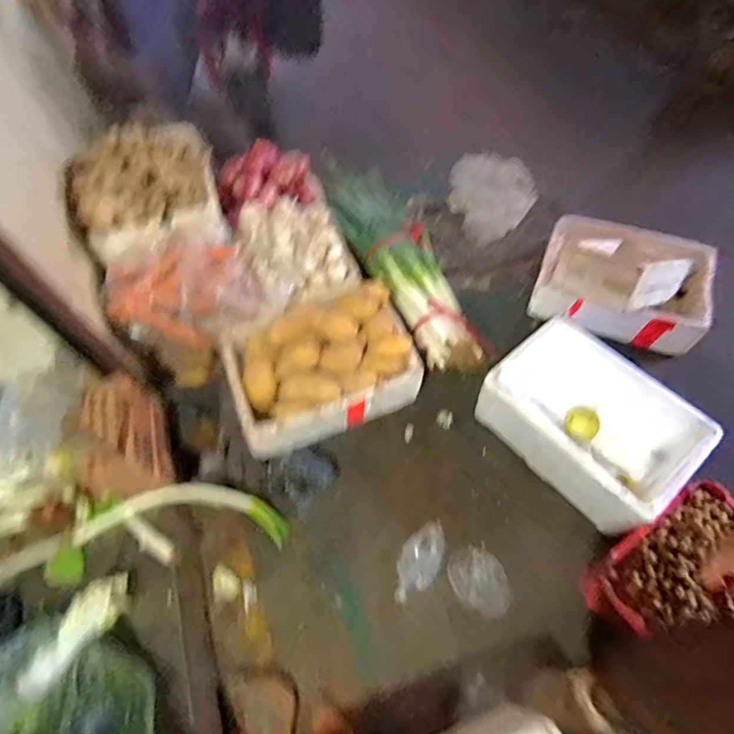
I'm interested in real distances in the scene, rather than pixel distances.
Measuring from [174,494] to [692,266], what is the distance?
1.525 metres

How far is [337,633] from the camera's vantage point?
3.348ft

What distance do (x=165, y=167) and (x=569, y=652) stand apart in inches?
57.44

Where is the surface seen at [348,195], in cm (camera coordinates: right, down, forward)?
(-6.2, -55.8, 140.5)

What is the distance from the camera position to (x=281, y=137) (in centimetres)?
213.3

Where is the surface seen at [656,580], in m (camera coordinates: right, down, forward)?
(0.576, 0.424, 0.888)

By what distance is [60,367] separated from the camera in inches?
40.07

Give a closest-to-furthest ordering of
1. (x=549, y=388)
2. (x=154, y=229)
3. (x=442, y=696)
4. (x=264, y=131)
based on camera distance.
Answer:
(x=442, y=696), (x=154, y=229), (x=549, y=388), (x=264, y=131)

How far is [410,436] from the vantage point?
1224mm

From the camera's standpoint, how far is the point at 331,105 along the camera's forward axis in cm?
209.3

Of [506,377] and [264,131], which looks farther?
[264,131]

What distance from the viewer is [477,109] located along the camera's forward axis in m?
1.862

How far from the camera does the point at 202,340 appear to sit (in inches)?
44.54

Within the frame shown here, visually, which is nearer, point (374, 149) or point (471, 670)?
point (471, 670)

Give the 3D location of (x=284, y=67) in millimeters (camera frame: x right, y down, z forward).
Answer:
(-368, -1331, 1907)

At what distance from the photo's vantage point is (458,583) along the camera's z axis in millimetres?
1021

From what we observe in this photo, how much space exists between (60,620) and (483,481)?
97.3cm

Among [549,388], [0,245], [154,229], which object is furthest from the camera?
[549,388]

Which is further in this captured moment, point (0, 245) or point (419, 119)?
point (419, 119)

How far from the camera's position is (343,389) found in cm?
102.5

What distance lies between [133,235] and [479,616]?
3.907ft

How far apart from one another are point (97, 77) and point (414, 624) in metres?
2.390

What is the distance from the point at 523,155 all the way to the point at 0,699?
225.3cm
